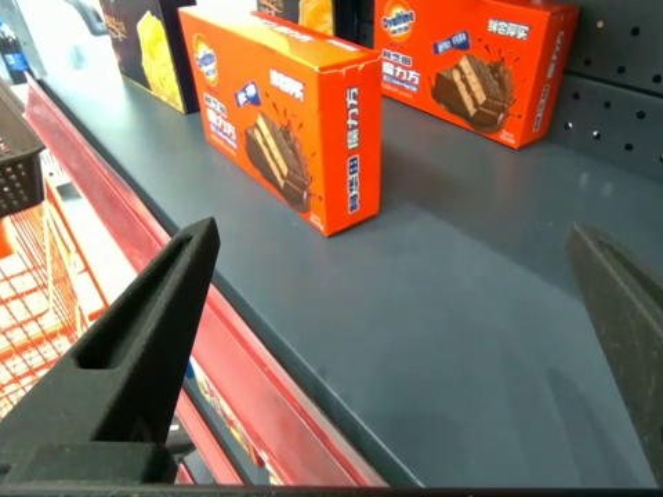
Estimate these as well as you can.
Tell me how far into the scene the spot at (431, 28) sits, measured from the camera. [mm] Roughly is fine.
377 millimeters

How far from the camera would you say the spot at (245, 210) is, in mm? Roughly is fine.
298 millimeters

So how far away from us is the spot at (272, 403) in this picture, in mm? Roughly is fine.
214 millimeters

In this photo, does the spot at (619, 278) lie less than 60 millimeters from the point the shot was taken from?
No

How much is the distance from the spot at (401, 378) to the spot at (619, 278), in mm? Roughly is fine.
122 millimeters

